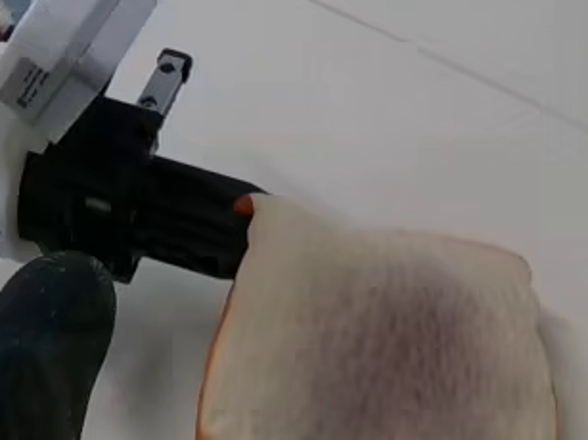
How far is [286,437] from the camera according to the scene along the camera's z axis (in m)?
0.224

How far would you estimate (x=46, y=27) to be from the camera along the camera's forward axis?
0.218 meters

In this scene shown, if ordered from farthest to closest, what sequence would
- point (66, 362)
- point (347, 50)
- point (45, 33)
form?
point (347, 50)
point (45, 33)
point (66, 362)

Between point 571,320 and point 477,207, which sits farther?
point 477,207

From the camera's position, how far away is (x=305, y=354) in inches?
9.37

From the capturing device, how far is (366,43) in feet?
1.646

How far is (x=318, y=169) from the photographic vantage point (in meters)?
0.390

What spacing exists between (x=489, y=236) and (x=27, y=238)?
0.186 meters

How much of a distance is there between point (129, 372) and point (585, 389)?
0.544 ft

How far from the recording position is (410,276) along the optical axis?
0.266m

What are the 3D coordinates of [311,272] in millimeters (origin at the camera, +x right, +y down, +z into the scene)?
(6, 18, 254)

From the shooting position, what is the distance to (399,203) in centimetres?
35.4

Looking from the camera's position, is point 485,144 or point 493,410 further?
point 485,144

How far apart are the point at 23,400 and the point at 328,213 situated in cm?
29.1

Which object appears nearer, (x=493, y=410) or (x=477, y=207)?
(x=493, y=410)

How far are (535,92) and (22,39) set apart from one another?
0.287 metres

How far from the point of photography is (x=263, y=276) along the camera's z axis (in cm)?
25.0

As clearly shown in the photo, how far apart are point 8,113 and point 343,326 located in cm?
12.4

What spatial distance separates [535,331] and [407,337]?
0.049m

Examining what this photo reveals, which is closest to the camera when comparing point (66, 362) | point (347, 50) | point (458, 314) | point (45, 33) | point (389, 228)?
point (66, 362)

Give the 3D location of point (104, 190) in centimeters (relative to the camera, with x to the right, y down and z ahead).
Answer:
(-6.5, -1.0, 25.8)

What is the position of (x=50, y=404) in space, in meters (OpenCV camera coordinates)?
(-0.025, 0.019, 0.078)

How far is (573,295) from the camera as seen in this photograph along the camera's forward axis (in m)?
0.285
